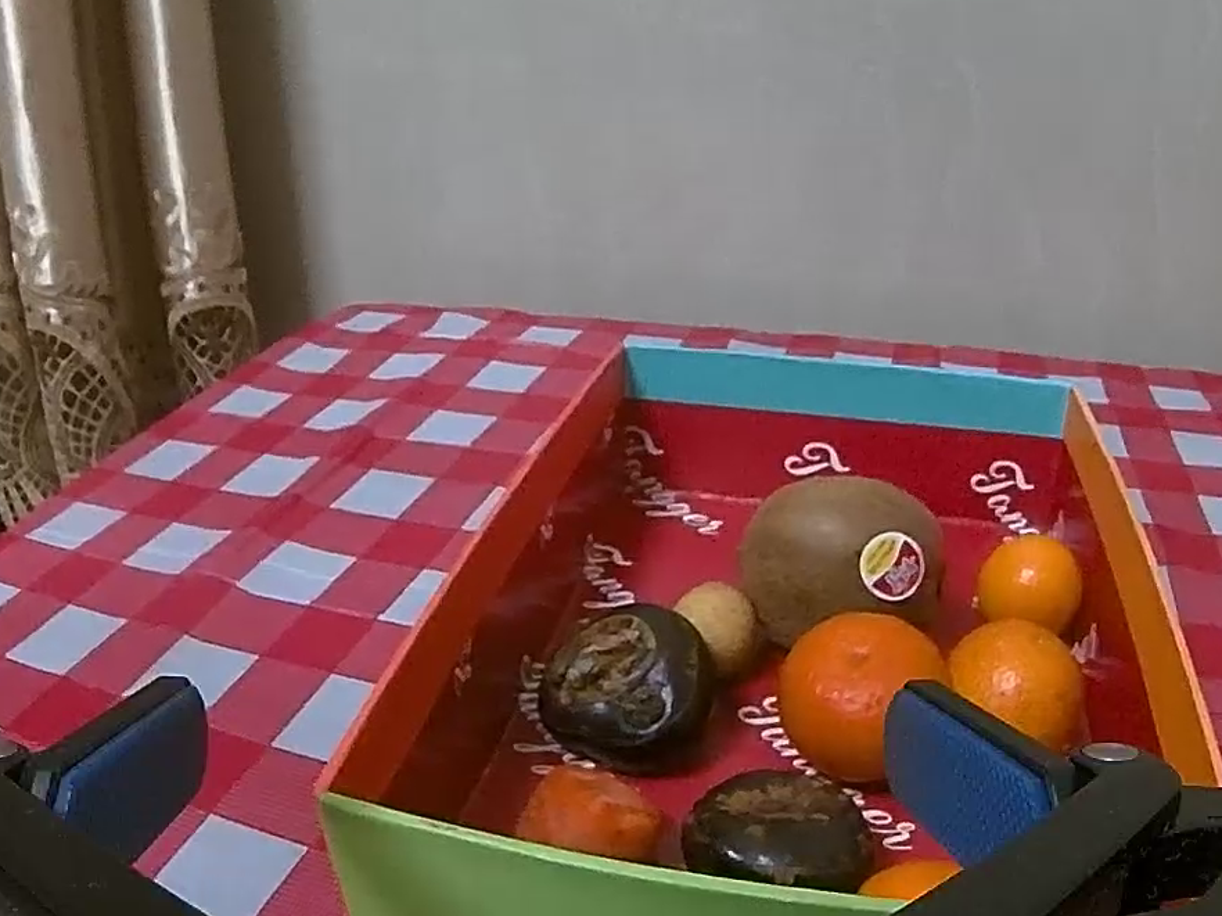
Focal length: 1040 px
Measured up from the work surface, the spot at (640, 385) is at 4cm.
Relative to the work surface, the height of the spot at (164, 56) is 17cm.
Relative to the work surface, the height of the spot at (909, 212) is 6cm.
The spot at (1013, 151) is 10cm above the work surface.
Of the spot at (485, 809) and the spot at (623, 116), the spot at (485, 809) is lower.
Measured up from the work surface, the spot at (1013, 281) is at 3cm.
